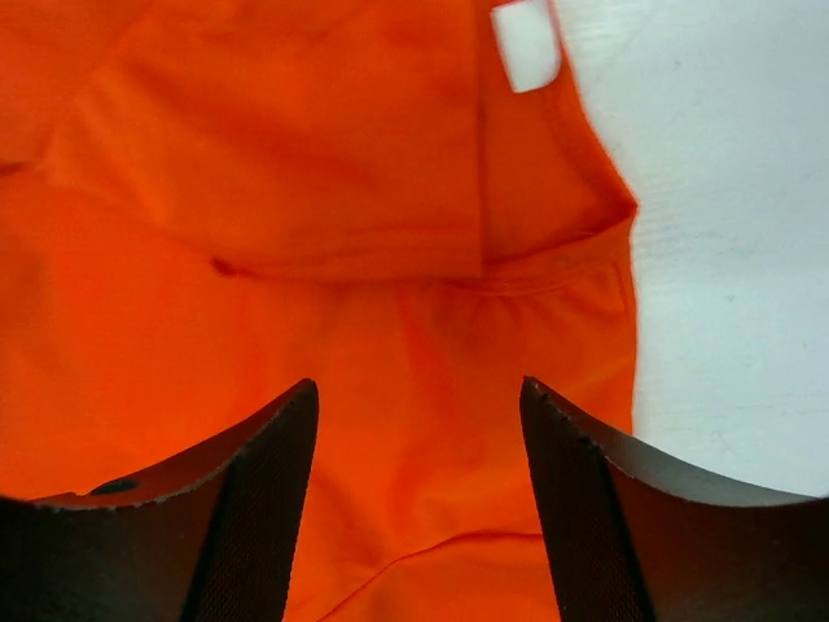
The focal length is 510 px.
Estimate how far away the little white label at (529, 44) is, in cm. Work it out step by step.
Real span ≈ 1.8 cm
Endpoints: (501, 51), (556, 38)
Apparent span = √((556 − 501)² + (51 − 38)²) = 57 px
Distance from the camera = focal length × real span / apparent span = 510 × 1.8 / 57 = 16.1 cm
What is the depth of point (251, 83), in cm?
16.8
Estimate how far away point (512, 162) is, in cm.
17.8
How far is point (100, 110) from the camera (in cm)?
17.2
